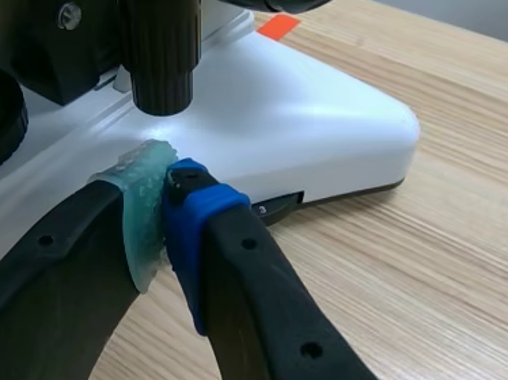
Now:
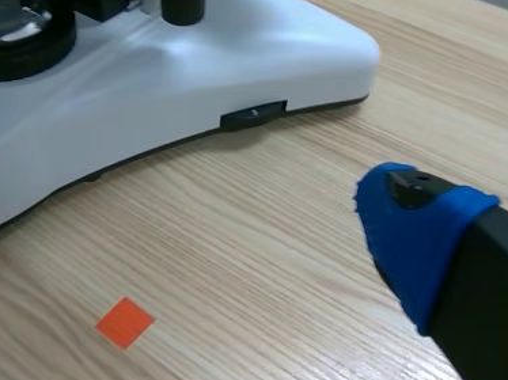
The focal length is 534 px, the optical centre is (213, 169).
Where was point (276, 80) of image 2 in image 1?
[291, 169]
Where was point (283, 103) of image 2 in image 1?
[298, 195]
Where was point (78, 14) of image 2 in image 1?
[30, 97]
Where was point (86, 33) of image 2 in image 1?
[40, 121]
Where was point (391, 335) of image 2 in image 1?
out of view
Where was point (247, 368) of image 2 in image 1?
out of view
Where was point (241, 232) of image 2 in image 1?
hidden
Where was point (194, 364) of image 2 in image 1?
out of view
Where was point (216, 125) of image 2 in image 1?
hidden
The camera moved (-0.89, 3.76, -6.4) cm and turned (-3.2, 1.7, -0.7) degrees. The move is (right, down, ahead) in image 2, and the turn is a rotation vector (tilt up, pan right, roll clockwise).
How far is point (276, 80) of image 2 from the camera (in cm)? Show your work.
In image 1: (291, 169)
Lens distortion: small
With the camera's turn undone = (291, 169) rotated by (3.2, -1.7, 0.7) degrees = (275, 140)
Disparity in y = 140 − 80 = 60 px
Pixels from centre = 140 − 169 = -29 px
Depth = (focal length × move down − pixels from centre × move ahead) / disparity = (534 × 3.76 − (-29) × (-6.4)) / 60 = (2007.84 − 185.6) / 60 = 1822.24 / 60 = 30.4 cm
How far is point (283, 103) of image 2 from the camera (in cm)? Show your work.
In image 1: (298, 195)
Lens distortion: small
With the camera's turn undone = (298, 195) rotated by (3.2, -1.7, 0.7) degrees = (282, 166)
Disparity in y = 166 − 103 = 63 px
Pixels from centre = 166 − 169 = -3 px
Depth = (focal length × move down − pixels from centre × move ahead) / disparity = (534 × 3.76 − (-3) × (-6.4)) / 63 = (2007.84 − 19.2) / 63 = 1988.64 / 63 = 31.6 cm
